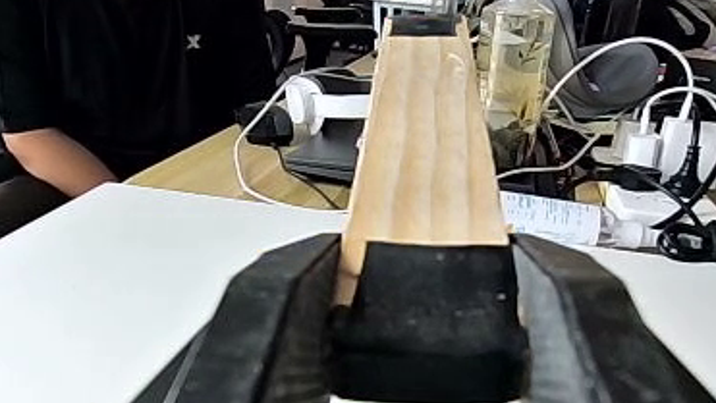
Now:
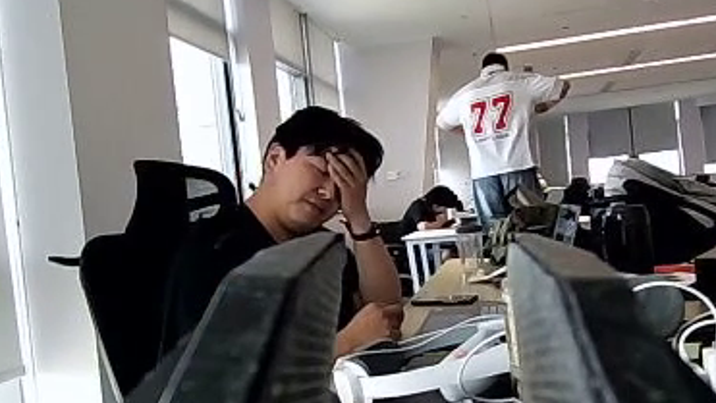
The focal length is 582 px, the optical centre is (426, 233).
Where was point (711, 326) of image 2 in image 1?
[681, 93]
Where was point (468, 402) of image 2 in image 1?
hidden
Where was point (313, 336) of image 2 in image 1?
on the gripper
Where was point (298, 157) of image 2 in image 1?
moved
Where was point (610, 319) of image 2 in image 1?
on the gripper
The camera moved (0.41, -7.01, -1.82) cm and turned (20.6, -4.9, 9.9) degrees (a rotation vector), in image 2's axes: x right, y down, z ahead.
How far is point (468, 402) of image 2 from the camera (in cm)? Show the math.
In image 1: hidden, so can't triangulate
Depth ≈ 64.2 cm
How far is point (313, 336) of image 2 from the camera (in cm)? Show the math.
In image 1: it moves with the camera, so can't triangulate
Depth ≈ 7.6 cm
